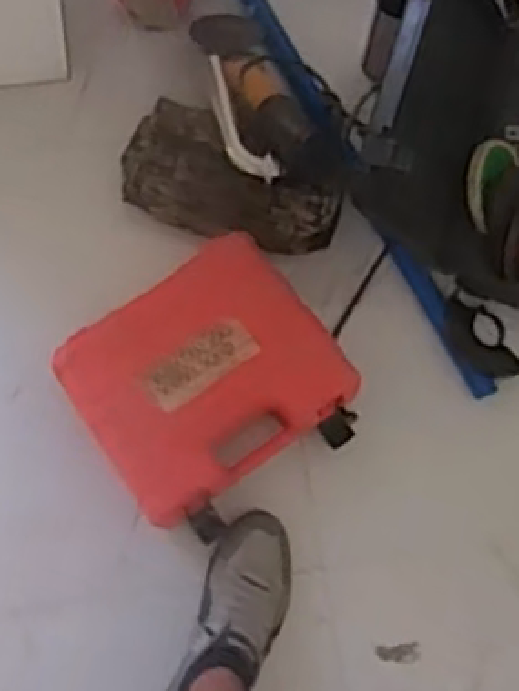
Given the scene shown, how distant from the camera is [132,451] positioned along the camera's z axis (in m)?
1.242

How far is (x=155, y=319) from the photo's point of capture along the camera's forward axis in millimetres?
1271

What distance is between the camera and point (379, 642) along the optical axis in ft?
4.357

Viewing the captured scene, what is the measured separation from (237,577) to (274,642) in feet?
0.341

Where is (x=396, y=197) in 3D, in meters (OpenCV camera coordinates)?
(0.174, -0.195, 1.364)

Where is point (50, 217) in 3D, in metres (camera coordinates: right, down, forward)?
(-0.290, -0.178, 1.402)

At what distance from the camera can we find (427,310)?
54.57 inches

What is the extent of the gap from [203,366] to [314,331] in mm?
141

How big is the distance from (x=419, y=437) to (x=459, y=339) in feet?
0.455

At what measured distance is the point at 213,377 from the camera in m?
1.266

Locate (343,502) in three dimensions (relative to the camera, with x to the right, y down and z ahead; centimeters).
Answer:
(9.9, 19.1, 134.1)

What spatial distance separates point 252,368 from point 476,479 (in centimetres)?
32.1

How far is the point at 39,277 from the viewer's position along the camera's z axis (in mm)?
1375

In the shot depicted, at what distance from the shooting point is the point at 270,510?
4.305 feet

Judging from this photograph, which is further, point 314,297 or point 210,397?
point 314,297

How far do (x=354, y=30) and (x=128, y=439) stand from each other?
0.664 m

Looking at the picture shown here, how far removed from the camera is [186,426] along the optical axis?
4.136ft

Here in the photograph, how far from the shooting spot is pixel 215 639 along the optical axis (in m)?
1.209

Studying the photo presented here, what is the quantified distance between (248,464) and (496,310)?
38.9cm
